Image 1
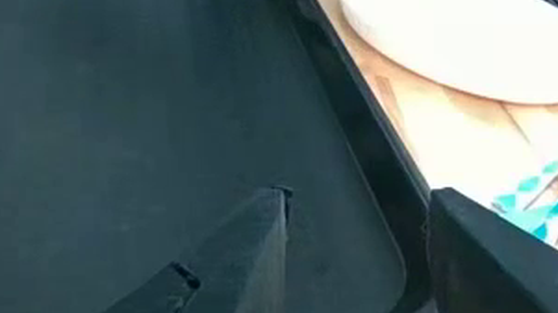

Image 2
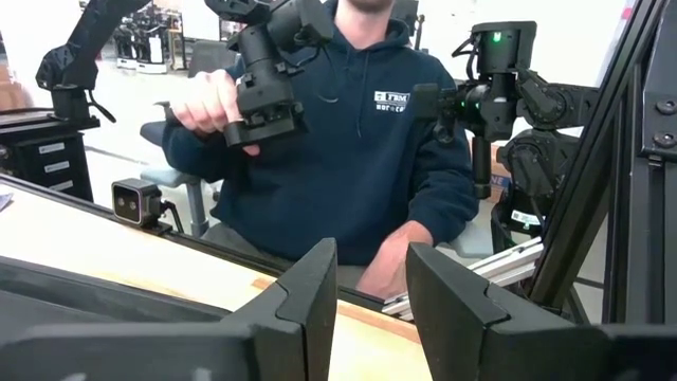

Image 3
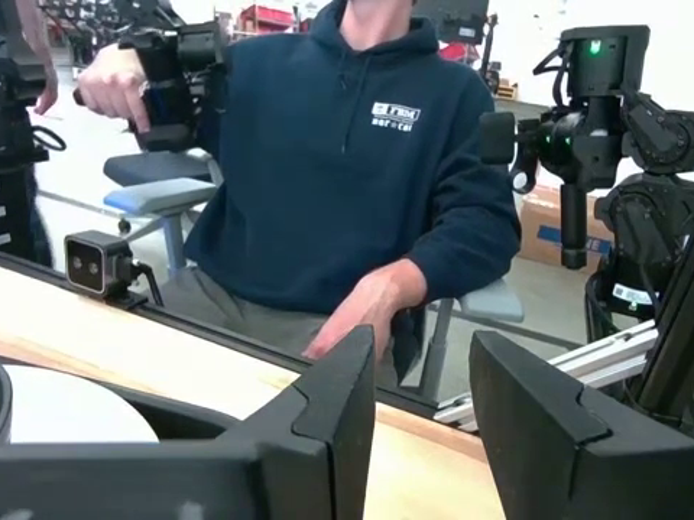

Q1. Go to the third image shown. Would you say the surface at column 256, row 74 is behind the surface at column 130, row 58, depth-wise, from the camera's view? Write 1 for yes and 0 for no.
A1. 1

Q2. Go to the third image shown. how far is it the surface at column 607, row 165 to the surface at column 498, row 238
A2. 11.5 inches

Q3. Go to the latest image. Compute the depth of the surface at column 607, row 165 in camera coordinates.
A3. 16.3 inches from the camera.

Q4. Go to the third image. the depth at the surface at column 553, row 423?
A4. Close to 2.5 inches.

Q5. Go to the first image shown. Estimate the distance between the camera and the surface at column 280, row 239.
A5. It's 3.7 inches away.

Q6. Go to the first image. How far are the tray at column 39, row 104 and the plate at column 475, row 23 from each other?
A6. I'd say 17.1 inches.

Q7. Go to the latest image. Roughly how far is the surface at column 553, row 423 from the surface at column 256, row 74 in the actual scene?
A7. Around 29.5 inches, point to point.

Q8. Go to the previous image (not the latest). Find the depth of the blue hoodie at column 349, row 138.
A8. Depth: 24.9 inches.

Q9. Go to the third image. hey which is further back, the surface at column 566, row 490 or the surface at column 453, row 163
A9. The surface at column 453, row 163 lies farther out.

